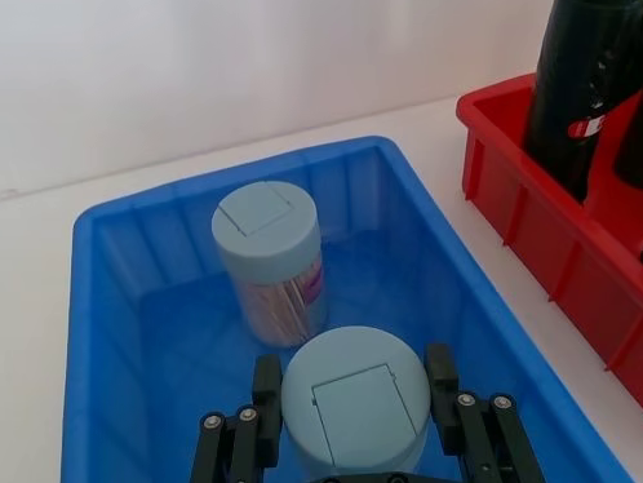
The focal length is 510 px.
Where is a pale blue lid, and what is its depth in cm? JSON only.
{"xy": [266, 227], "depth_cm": 22.4}
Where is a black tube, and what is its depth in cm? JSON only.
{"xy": [602, 38], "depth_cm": 22.3}
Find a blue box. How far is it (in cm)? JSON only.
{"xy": [163, 351], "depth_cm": 27.1}
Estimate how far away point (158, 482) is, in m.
0.221
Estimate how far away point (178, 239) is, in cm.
28.8
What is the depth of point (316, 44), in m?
0.371
